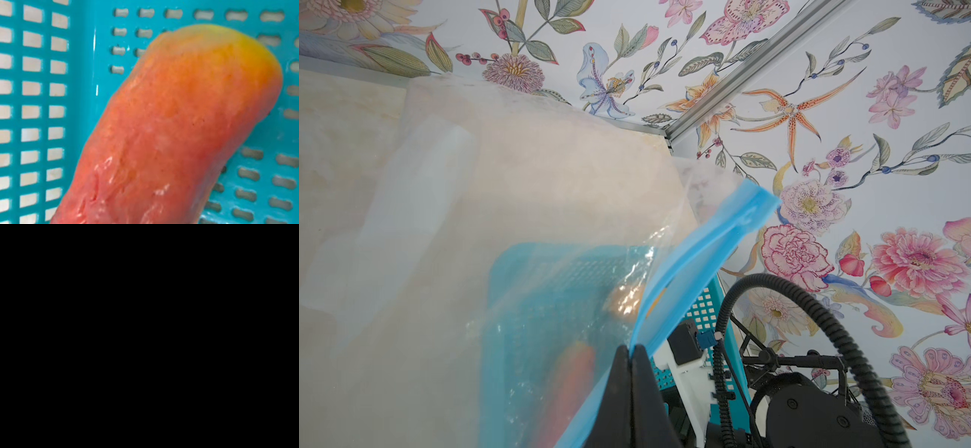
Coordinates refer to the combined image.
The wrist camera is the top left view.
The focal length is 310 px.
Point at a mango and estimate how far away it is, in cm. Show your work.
Pixel: (161, 156)
Opposite edges: (99, 120), (210, 192)
Apparent span = sqrt((210 - 99)**2 + (192 - 120)**2) = 132 px
Physical span ~ 4.4 cm
Depth = focal length * physical span / apparent span = 310 * 4.4 / 132 = 10.3 cm
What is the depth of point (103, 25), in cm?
16.5
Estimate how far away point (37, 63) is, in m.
0.151
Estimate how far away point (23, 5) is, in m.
0.141
